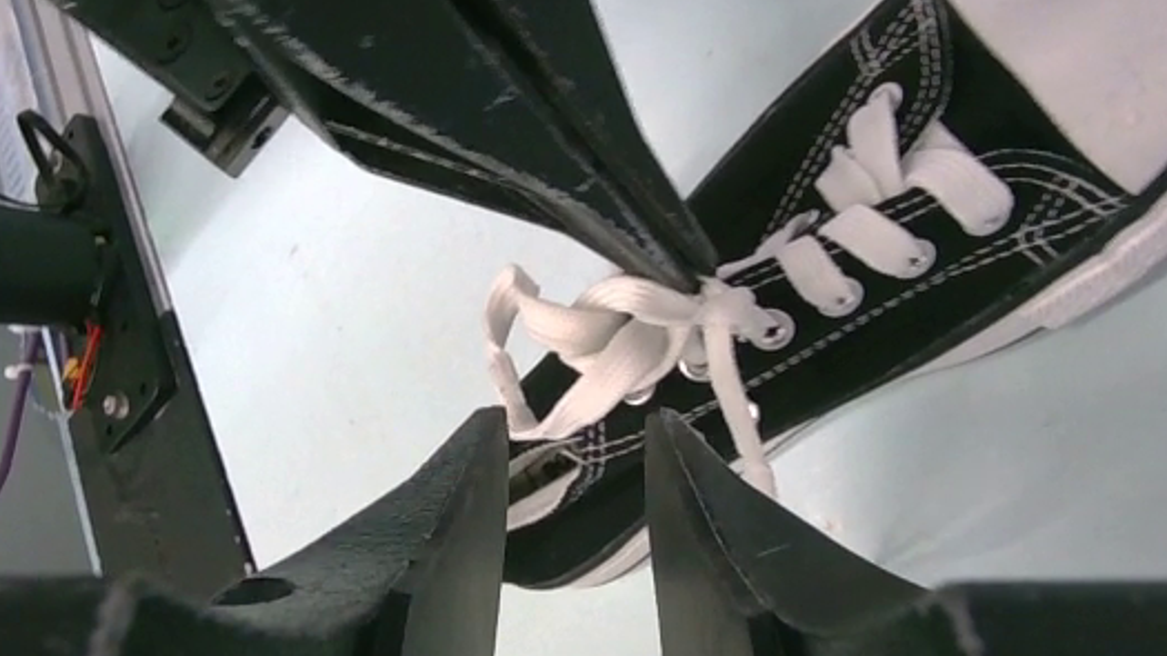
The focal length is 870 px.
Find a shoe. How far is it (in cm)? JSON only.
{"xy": [1008, 143], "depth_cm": 17.7}
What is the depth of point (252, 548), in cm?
39.6
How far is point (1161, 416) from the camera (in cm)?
19.7
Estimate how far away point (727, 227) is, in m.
0.229
